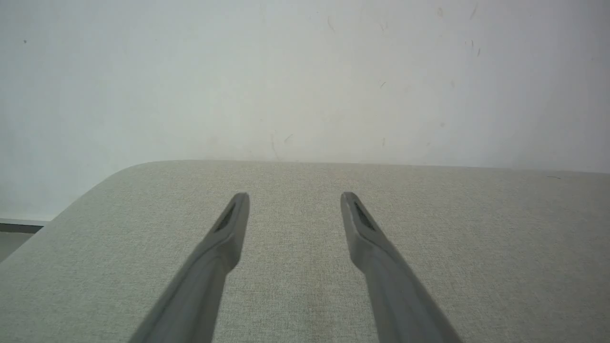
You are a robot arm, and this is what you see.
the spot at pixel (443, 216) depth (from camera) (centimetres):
27
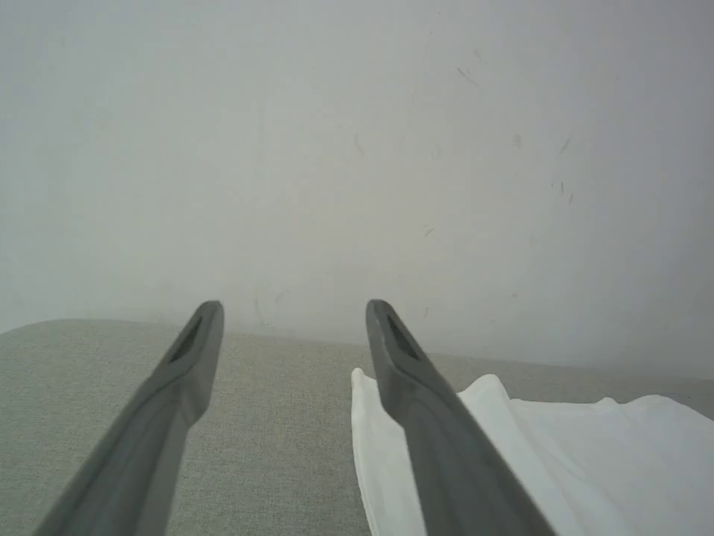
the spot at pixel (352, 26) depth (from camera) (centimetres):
44
